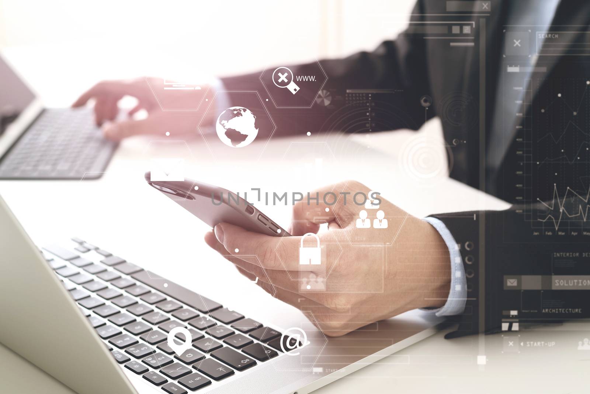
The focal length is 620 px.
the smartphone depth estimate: 36.3 cm
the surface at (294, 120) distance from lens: 37.5 cm
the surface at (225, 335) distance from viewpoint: 37.4 cm
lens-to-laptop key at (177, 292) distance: 39.3 cm
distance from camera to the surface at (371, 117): 37.7 cm
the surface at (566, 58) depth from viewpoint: 37.1 cm
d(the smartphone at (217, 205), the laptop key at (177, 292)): 6.9 cm
